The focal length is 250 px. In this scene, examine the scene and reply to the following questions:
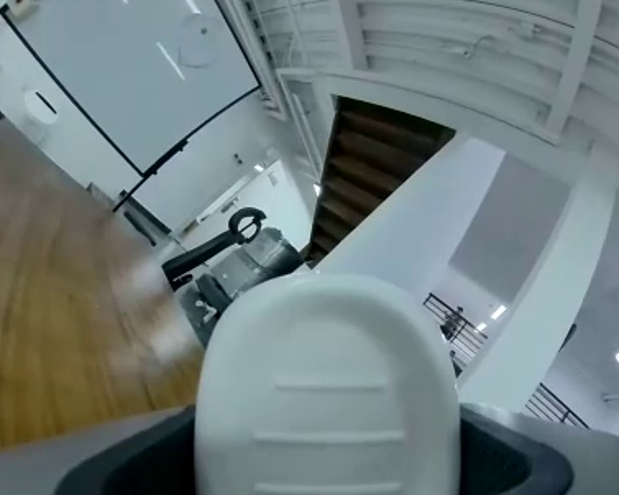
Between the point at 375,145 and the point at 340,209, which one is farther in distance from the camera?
the point at 340,209

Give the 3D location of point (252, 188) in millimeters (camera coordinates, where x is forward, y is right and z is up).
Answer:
(3941, -908, 947)

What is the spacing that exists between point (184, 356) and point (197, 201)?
3.50 m

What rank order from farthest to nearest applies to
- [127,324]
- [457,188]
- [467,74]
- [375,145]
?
[375,145] > [457,188] > [467,74] > [127,324]

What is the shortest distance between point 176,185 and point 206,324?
2.16 m

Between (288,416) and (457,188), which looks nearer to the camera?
(288,416)

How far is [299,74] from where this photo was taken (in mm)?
2529

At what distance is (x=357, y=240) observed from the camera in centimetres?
134.1

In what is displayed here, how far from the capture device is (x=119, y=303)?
1.283 feet

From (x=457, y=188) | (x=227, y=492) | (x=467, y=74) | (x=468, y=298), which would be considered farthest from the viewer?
(x=468, y=298)

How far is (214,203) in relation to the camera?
12.044ft

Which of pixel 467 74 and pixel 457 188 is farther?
pixel 457 188

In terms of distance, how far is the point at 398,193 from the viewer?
144.9 centimetres

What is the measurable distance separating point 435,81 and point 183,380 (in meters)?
2.39

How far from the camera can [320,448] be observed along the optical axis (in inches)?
2.53

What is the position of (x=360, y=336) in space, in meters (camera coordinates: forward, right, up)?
(0.081, 0.018, -0.030)

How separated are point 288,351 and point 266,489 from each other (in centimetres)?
4.8

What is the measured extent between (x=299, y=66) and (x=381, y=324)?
3.31 metres

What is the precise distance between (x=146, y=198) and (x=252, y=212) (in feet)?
8.84

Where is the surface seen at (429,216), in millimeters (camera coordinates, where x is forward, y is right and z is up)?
(1802, 914, 260)

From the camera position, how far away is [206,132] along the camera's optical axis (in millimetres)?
3106

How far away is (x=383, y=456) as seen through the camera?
61mm

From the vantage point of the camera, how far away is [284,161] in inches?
163.01
